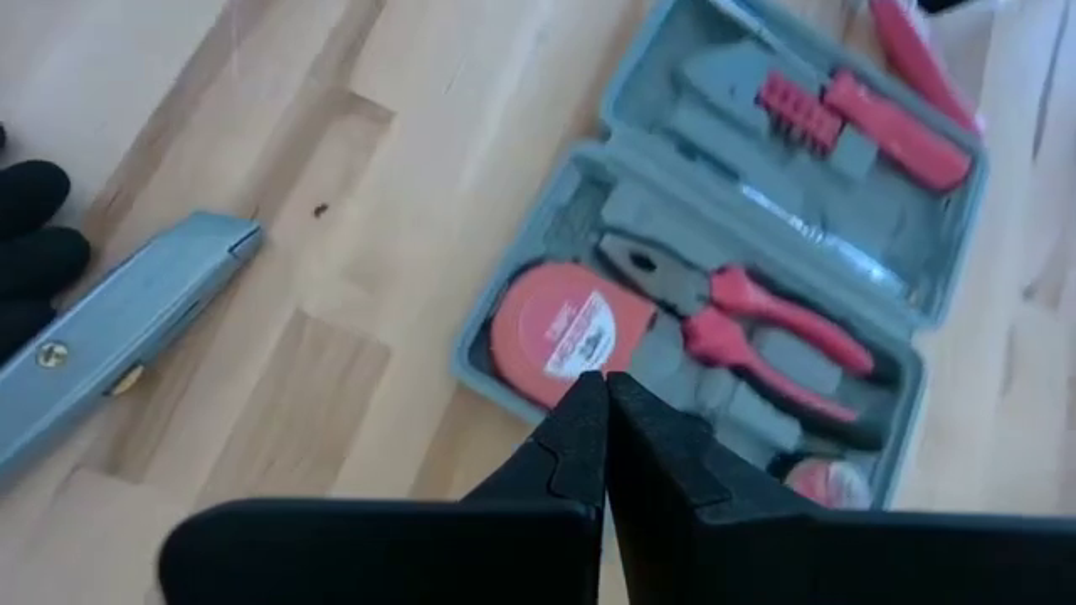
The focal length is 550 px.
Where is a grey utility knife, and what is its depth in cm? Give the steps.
Position in the image: (116, 320)
Edges: (80, 299), (140, 369)
Size in the image = sqrt((140 - 80)^2 + (369 - 299)^2) = 92 px
Real size: about 3.2 cm
Depth = focal length * real size / size in the image = 550 * 3.2 / 92 = 19.1 cm
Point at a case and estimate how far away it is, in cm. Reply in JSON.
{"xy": [942, 219], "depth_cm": 29.2}
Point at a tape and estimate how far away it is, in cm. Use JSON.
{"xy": [564, 328], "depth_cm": 22.2}
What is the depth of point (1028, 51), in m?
0.359
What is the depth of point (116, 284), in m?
0.199
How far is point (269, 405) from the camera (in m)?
0.219
